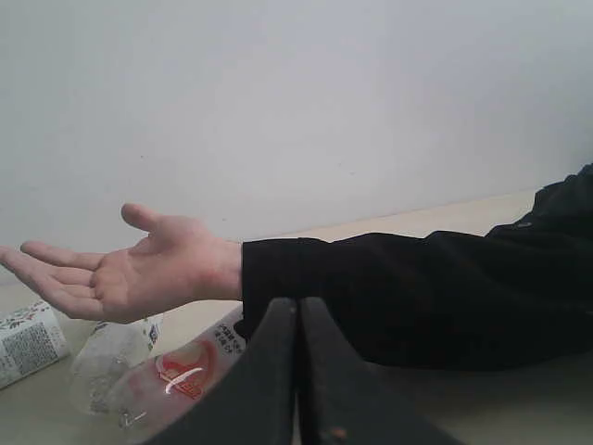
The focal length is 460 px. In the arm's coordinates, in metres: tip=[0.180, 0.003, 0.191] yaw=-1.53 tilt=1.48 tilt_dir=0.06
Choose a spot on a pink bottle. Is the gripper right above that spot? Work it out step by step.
Pink bottle: at (182, 375)
Where the gripper would land: below the image
Gap right in the image ≈ -0.117 m
Gap up in the image ≈ 0.160 m
Image right, in the arm's axes = (cos(yaw), sin(yaw)) = (cos(-1.53), sin(-1.53)) = (0.041, -0.999)
Image up, in the arm's axes = (-sin(yaw), cos(yaw)) = (0.999, 0.041)
Move = gap right * image right + gap up * image up = -0.117 * (0.041, -0.999) + 0.160 * (0.999, 0.041) = (0.155, 0.123) m
Goal = tip + move = (0.180, 0.003) + (0.155, 0.123) = (0.335, 0.126) m
Distance to move = sqrt(0.155^2 + 0.123^2) = 0.198 m
Lined up (within 0.02 m)? 0.198 >= 0.02, so no
